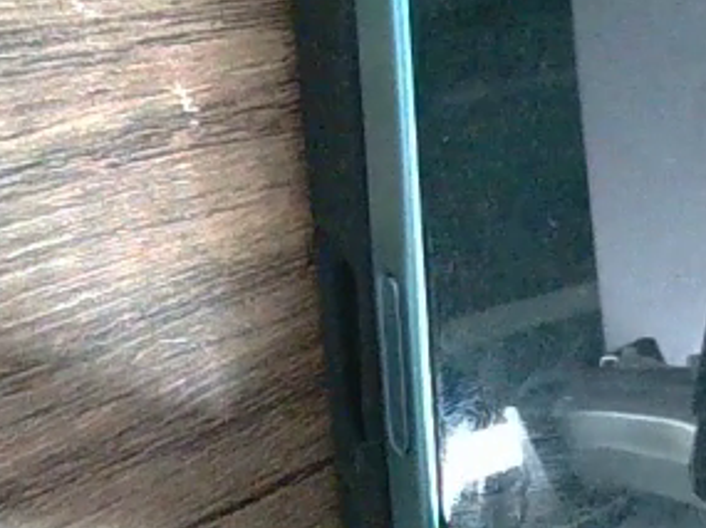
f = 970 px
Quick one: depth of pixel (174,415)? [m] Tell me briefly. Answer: Pixel (174,415) sits 0.092 m from the camera.
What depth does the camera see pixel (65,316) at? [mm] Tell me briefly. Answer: Pixel (65,316) sits 84 mm from the camera.
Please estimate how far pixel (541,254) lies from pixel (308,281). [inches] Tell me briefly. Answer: Measured in 3D, the distance from pixel (541,254) to pixel (308,281) is 0.9 in.
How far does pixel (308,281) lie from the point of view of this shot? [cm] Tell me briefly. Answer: Measured from the camera, pixel (308,281) is 10.0 cm away.
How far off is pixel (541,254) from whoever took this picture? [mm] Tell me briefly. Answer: In camera coordinates, pixel (541,254) has a depth of 95 mm.
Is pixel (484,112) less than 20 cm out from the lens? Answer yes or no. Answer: yes
